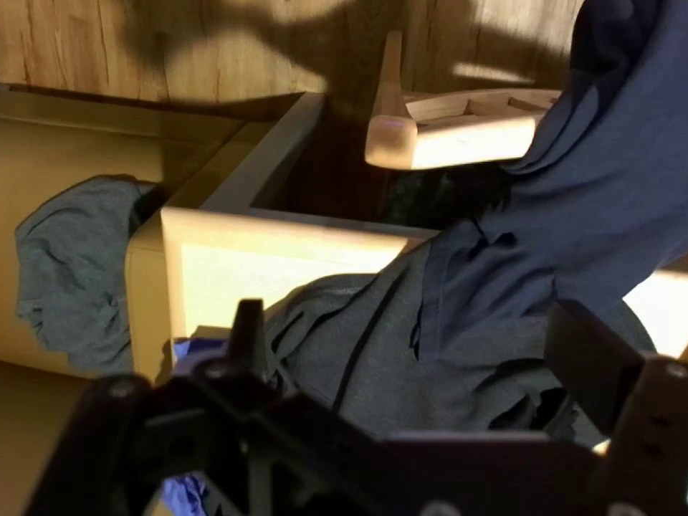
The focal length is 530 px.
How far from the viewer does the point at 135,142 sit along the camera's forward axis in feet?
2.936

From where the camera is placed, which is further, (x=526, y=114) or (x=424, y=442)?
(x=526, y=114)

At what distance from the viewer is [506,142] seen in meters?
0.336

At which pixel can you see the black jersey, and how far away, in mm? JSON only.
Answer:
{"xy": [373, 358], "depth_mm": 510}

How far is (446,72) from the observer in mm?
1174

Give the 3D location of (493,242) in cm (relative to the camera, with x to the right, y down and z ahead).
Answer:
(11.8, -1.2, 42.7)

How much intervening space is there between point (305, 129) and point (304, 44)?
0.351 metres

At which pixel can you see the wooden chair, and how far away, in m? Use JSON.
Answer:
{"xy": [474, 144], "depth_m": 0.336}

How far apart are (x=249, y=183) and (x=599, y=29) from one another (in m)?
0.401

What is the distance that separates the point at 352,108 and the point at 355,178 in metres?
0.165

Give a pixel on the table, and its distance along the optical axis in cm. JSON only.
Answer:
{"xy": [266, 259], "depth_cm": 50.5}

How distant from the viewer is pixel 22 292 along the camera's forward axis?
0.814 metres

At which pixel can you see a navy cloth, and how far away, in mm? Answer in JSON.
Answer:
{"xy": [617, 187], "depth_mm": 329}

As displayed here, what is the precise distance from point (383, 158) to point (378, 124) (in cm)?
2.2

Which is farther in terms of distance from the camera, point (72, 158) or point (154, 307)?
point (72, 158)

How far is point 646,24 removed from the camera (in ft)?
1.129

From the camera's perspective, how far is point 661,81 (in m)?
0.314

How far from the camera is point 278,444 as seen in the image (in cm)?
8.6

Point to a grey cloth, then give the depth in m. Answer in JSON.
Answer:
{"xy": [79, 272], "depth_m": 0.788}

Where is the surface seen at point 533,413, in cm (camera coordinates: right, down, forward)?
(18.1, 15.0, 52.0)

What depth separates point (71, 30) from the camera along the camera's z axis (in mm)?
1147
